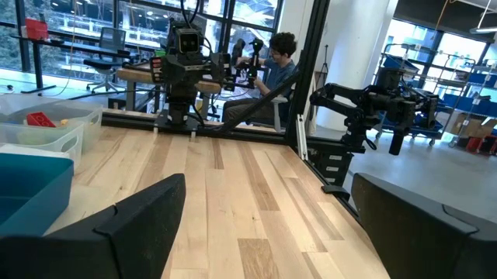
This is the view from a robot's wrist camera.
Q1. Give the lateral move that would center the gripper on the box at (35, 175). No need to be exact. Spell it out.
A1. left by three hundred twenty-one millimetres

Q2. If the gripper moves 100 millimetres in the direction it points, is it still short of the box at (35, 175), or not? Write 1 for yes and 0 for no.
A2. 1

